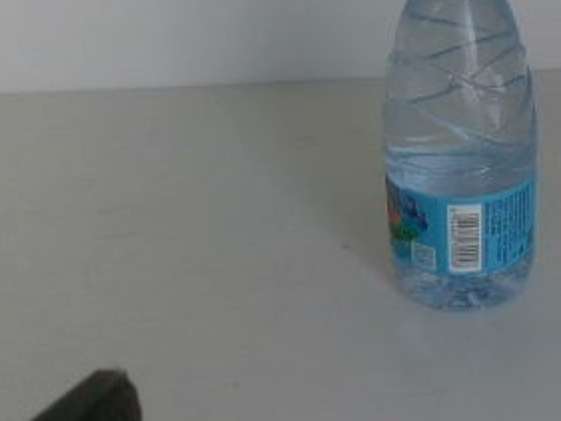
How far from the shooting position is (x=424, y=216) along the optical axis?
37.4 cm

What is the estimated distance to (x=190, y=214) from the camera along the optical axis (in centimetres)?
50.2

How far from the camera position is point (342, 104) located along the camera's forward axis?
0.611 meters

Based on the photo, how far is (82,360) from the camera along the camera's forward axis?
15.78 inches

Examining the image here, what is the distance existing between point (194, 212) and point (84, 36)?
20.9 centimetres

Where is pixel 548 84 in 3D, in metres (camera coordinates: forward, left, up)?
(0.601, -0.182, 0.086)

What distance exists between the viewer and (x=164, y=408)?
36.9 centimetres

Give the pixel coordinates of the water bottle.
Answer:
(458, 130)

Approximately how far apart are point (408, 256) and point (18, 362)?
0.569 ft

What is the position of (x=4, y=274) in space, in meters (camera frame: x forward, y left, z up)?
(0.467, 0.136, -0.032)

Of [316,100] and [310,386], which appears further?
[316,100]

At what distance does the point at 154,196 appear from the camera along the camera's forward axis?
0.524 m

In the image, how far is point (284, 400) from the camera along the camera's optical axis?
365 mm

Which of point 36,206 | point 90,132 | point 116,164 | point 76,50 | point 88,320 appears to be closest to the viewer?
point 88,320

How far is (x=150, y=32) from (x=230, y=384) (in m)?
0.335

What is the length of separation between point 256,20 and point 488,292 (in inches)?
12.29

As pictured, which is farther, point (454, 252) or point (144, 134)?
point (144, 134)

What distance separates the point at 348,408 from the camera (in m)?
0.355
